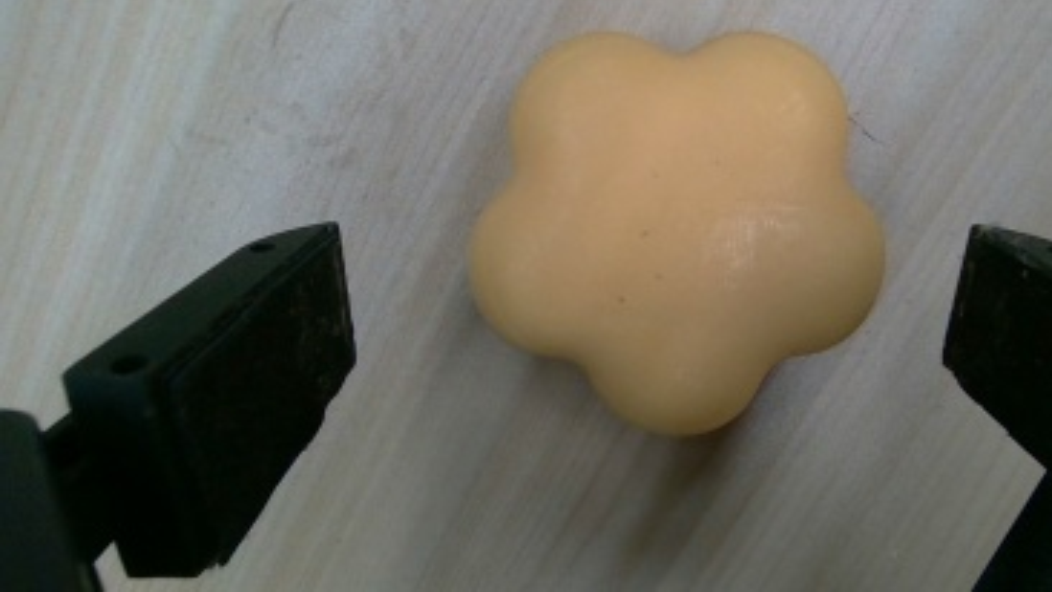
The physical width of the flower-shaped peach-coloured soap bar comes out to 6 cm.
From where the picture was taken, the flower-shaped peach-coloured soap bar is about 9 cm away.
